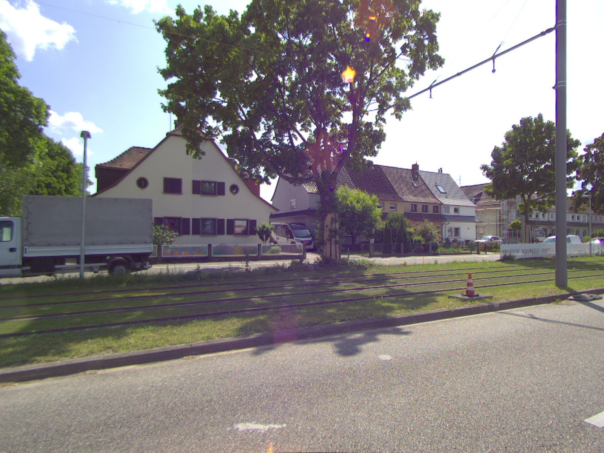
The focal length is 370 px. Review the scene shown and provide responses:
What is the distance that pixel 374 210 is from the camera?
1365 inches

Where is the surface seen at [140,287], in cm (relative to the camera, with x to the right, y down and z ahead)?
(-457, 169, 1084)

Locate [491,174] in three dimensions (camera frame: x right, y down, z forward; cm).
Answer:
(1351, -358, 2583)

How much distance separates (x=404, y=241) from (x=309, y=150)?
51.8 feet

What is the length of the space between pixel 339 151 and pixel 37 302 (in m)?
15.7

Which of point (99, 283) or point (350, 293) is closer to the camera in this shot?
point (350, 293)

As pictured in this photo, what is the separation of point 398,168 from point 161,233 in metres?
34.4

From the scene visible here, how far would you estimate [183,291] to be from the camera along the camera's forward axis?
32.6ft

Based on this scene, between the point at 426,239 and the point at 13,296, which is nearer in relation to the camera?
the point at 13,296

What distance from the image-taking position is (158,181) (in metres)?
27.2

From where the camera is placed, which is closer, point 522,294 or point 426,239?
point 522,294

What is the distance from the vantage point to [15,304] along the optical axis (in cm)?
832

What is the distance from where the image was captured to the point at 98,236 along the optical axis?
13.1 m

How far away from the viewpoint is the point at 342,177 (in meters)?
41.8

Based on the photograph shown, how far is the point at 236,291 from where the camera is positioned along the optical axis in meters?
9.90

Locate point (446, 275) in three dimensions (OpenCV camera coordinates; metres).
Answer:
(5.44, 1.77, 13.75)

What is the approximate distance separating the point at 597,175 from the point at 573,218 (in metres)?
34.7

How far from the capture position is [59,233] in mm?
12563

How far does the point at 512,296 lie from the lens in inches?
329

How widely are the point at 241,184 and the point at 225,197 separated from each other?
1692 mm

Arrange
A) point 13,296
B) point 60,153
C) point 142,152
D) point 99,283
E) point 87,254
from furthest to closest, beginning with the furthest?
point 60,153 → point 142,152 → point 87,254 → point 99,283 → point 13,296

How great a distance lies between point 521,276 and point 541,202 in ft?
56.0

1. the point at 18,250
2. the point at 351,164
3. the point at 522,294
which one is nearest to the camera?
the point at 522,294
